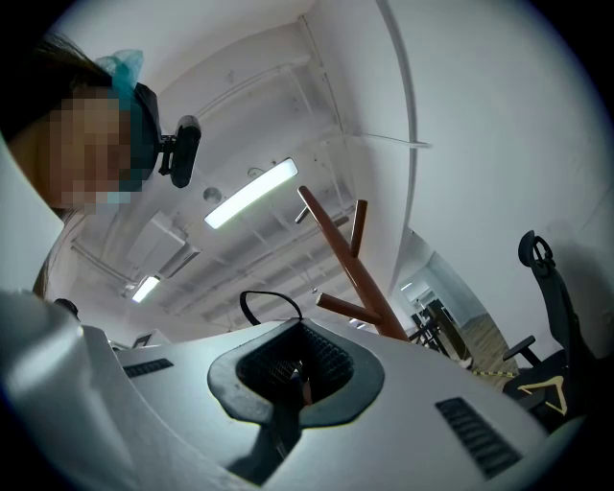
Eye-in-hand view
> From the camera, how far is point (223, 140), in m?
approx. 1.400 m
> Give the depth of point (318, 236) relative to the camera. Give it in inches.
approx. 129.4 in
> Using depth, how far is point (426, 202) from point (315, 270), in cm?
approx. 344.3 cm
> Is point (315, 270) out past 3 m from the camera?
yes
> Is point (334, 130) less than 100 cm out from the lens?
no
